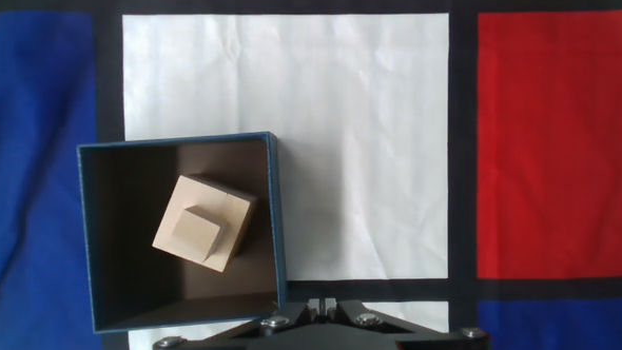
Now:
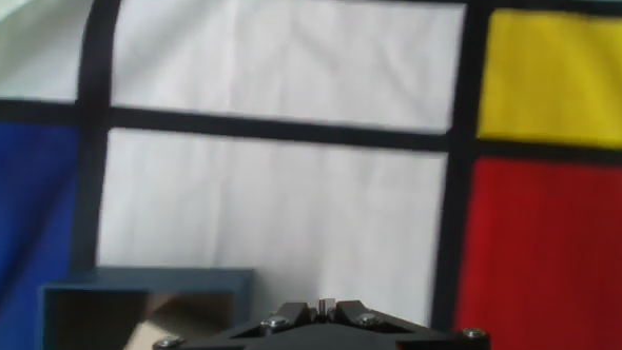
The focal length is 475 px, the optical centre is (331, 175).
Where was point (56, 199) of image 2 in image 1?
[78, 85]
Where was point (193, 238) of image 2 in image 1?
[213, 115]
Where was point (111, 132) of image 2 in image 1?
[124, 16]
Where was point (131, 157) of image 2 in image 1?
[146, 40]
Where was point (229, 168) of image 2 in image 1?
[241, 44]
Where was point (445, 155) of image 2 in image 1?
[447, 15]
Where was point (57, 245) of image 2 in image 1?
[82, 130]
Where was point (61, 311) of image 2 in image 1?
[95, 180]
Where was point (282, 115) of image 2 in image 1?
out of view
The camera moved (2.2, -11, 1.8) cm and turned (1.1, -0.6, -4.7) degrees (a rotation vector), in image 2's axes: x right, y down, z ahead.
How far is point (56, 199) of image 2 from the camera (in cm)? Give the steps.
Same point in image 1: (78, 85)
Lens distortion: small
Corrected for the turn = (78, 85) rotated by (-1.1, 0.6, 4.7) degrees = (93, 75)
Disparity in y = 75 - 199 = -124 px
Pixels from centre = 75 - 175 = -100 px
Depth = (focal length * move down - pixels from centre * move ahead) / disparity = (475 * (-11) - (-100) * 1.8) / (-124) = (-5225 - (-180)) / (-124) = -5045 / (-124) = 40.7 cm
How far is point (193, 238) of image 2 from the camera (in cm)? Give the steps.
Same point in image 1: (213, 115)
Lens distortion: small
Corrected for the turn = (213, 115) rotated by (-1.1, 0.6, 4.7) degrees = (223, 115)
Disparity in y = 115 - 238 = -123 px
Pixels from centre = 115 - 175 = -60 px
Depth = (focal length * move down - pixels from centre * move ahead) / disparity = (475 * (-11) - (-60) * 1.8) / (-123) = (-5225 - (-108)) / (-123) = -5117 / (-123) = 41.6 cm
